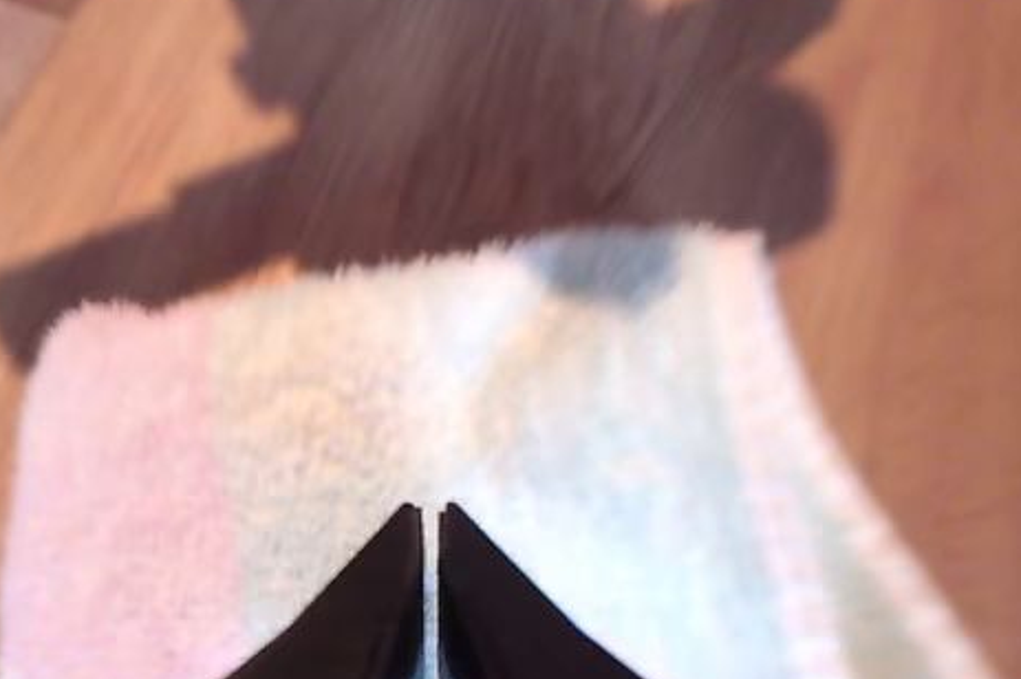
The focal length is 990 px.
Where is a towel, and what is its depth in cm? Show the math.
Pixel: (576, 386)
Opposite edges: (18, 473), (864, 490)
Span in the image = √((864 − 18)² + (490 − 473)²) = 846 px
Physical span ≈ 15.0 cm
Depth = focal length × physical span ÷ span in the image = 990 × 15.0 ÷ 846 = 17.6 cm
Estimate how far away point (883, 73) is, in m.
0.222
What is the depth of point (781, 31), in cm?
22.5
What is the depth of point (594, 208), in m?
0.202
